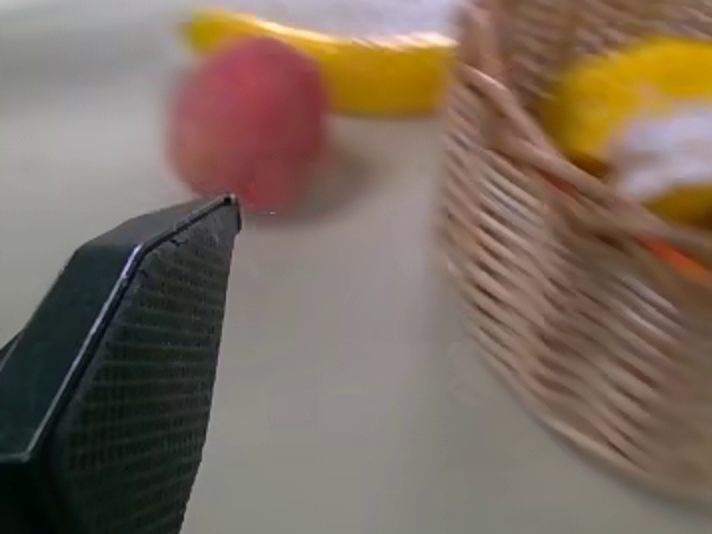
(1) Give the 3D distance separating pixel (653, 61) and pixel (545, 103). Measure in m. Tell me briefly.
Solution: Roughly 0.042 m.
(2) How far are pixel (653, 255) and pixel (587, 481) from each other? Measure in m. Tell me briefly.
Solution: I get 0.089 m.
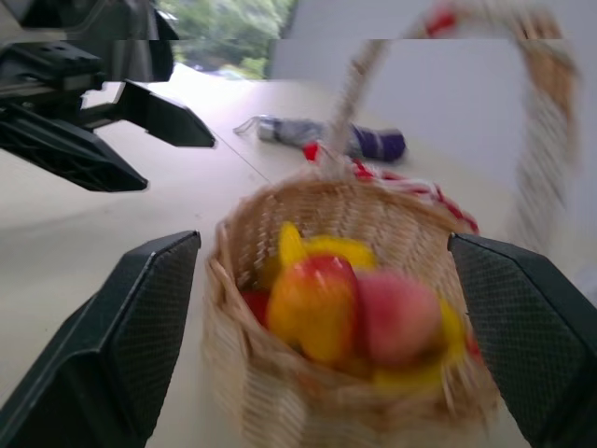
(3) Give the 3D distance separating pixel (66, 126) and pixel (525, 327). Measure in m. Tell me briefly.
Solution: Roughly 0.212 m.
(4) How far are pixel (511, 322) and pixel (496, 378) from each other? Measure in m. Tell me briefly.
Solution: I get 0.015 m.
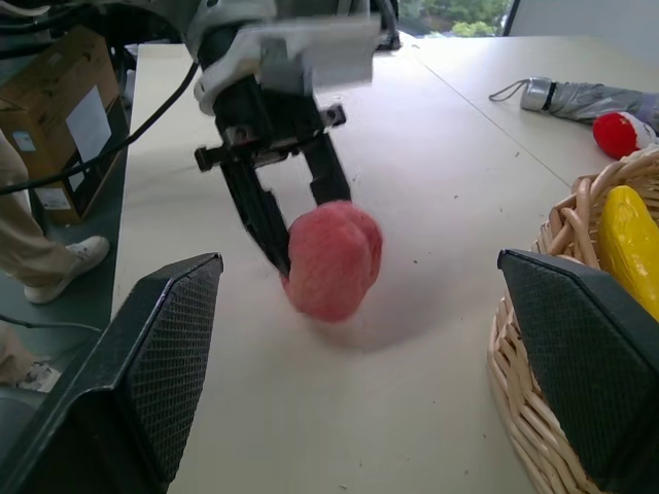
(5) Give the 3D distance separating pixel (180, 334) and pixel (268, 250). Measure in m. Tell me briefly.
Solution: Roughly 0.139 m.
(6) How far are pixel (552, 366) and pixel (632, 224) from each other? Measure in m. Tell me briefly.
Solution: I get 0.157 m.
